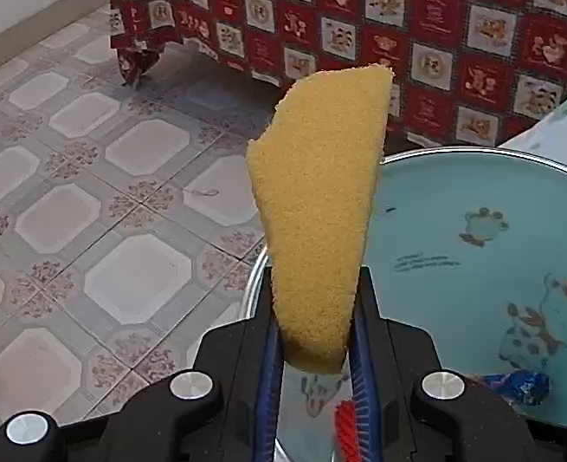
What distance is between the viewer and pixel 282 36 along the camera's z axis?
1.05 metres

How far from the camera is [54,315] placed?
3.282 ft

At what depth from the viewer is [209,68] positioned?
155.6 cm

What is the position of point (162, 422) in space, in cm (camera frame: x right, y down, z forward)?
(-1.7, 2.8, 7.3)

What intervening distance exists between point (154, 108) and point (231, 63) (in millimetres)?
344

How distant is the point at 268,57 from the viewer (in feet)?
3.67

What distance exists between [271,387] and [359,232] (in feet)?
0.14

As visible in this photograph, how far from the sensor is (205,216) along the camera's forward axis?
1.14 meters

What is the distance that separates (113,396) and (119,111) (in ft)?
2.88

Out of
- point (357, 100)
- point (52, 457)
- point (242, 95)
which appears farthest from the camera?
point (242, 95)

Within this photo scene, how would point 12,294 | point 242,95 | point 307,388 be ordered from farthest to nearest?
point 242,95 → point 12,294 → point 307,388

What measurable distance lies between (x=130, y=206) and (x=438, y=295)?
94.5cm

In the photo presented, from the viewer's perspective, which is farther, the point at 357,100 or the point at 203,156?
the point at 203,156

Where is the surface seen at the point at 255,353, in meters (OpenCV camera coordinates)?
(-0.005, 0.021, 0.092)

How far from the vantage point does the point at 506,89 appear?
79.4 centimetres

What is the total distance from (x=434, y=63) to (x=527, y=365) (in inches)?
24.69

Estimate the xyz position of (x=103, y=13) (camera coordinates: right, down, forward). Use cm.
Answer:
(-75.6, -87.0, 198.2)

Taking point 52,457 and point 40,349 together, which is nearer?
point 52,457

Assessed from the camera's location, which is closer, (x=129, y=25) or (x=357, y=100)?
(x=357, y=100)

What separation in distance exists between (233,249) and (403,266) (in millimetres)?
746

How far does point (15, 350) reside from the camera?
37.25 inches

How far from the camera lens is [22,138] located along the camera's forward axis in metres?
1.44

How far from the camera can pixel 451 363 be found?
1.370 feet
